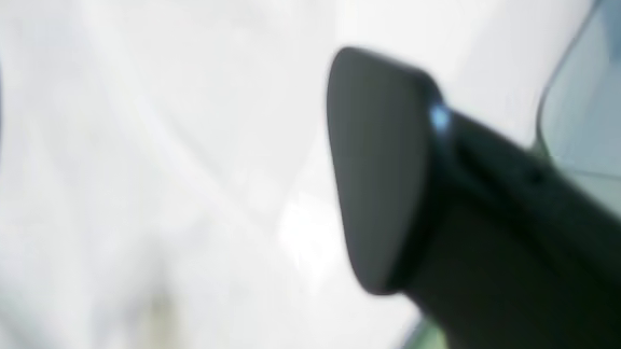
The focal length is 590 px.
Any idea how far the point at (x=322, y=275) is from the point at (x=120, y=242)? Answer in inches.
Approx. 5.1in.
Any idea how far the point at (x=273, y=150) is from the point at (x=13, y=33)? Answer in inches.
Approx. 5.3in.
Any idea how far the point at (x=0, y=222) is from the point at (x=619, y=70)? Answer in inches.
Approx. 19.7in.
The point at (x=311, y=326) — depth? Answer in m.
Approx. 0.327m.
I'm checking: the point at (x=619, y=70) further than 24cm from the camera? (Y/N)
Y.
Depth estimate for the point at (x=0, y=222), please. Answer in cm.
Approx. 18.4cm.
